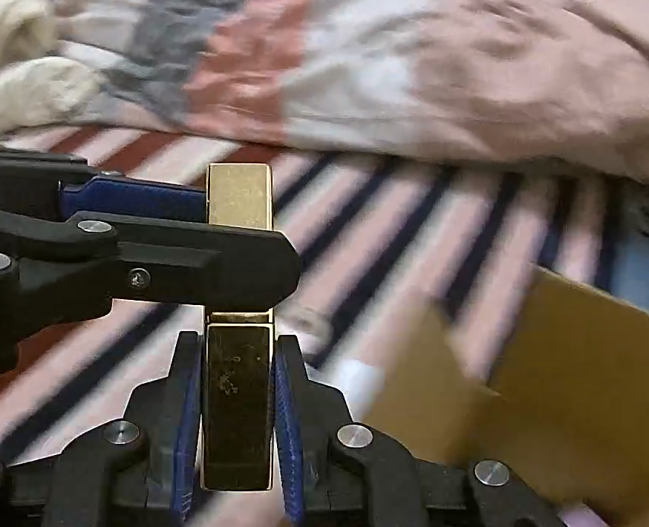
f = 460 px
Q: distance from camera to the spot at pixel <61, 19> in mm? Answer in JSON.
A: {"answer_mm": 635}
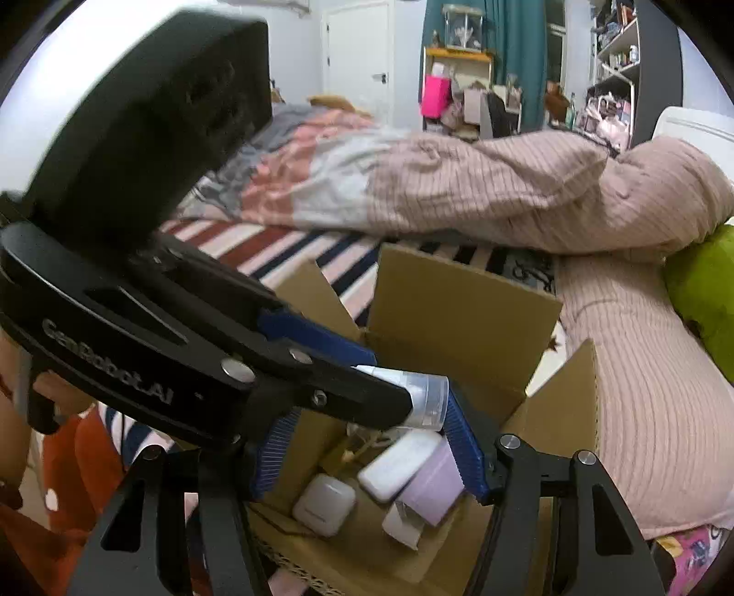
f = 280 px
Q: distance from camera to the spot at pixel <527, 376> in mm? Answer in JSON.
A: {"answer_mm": 163}
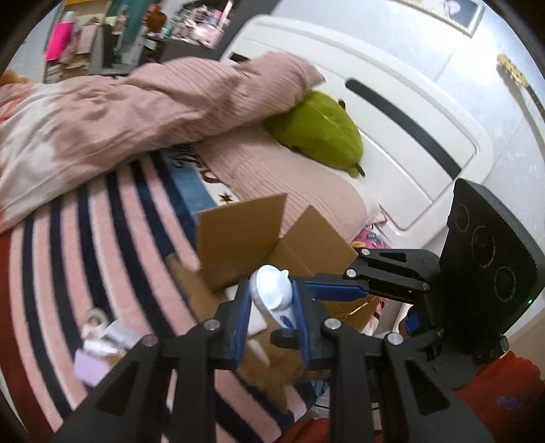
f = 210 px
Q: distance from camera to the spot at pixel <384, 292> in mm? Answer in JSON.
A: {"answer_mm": 125}
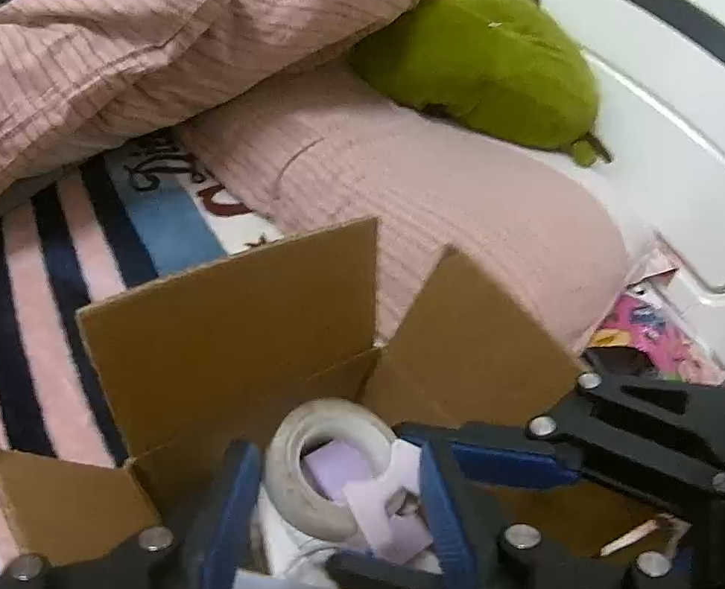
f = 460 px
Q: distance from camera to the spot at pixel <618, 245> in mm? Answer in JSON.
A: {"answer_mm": 429}
